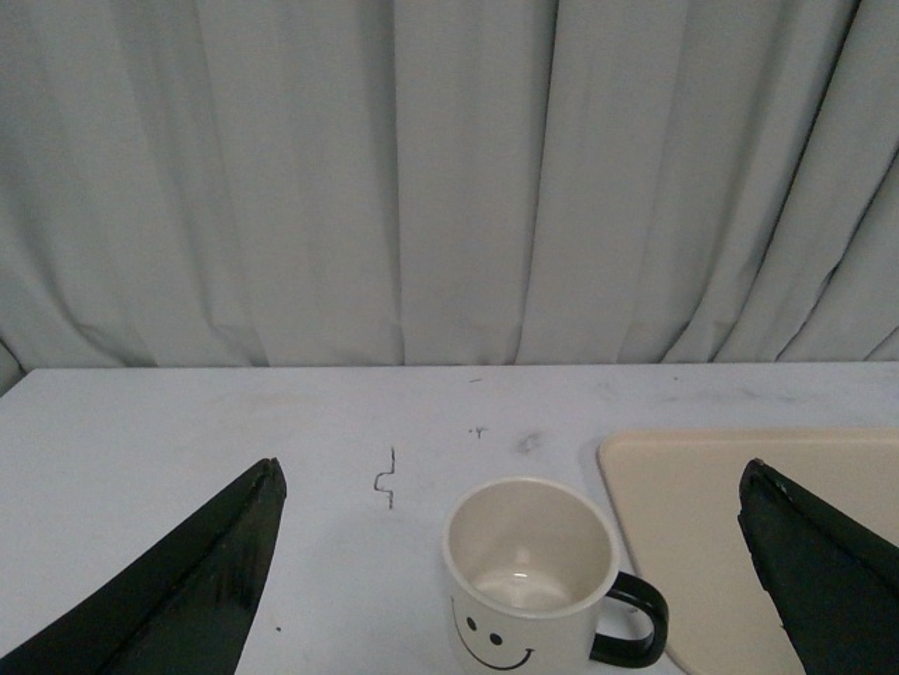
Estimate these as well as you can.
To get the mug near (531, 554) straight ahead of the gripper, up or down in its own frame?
down
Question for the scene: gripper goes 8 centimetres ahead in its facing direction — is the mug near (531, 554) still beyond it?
yes
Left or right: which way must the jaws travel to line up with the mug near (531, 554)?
right
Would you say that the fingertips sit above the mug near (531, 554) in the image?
yes
